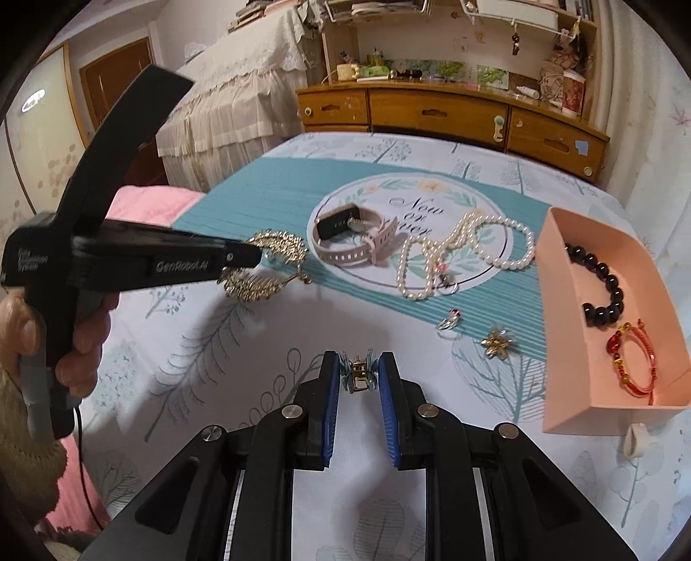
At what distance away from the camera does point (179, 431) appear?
0.438 feet

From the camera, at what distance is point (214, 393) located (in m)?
0.152

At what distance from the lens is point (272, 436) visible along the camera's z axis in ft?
0.205

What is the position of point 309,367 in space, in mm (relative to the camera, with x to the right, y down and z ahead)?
(-30, 44, 160)

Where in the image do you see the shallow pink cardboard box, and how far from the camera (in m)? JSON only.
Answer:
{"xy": [557, 345], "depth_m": 0.129}

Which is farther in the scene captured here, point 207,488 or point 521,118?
point 521,118

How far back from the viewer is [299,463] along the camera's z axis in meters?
0.062

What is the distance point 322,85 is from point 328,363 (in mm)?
1211

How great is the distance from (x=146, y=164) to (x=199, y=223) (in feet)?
9.556

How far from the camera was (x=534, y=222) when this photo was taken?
0.768ft

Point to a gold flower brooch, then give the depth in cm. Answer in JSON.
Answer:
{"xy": [497, 340], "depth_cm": 15.3}

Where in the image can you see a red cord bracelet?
(635,357)

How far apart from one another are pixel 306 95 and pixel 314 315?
1.111 m

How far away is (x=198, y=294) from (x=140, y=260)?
150mm

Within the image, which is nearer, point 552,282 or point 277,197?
point 552,282

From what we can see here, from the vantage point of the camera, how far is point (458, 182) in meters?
0.294

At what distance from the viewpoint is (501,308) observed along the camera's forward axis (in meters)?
0.171

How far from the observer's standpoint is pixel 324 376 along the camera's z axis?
0.306ft

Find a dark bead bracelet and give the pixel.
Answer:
[604,285]

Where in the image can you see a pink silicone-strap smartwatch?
[353,242]

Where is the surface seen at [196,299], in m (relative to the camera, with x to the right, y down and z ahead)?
(-0.146, 0.003, 0.210)

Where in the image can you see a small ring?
(448,321)

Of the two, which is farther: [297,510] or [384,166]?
[384,166]
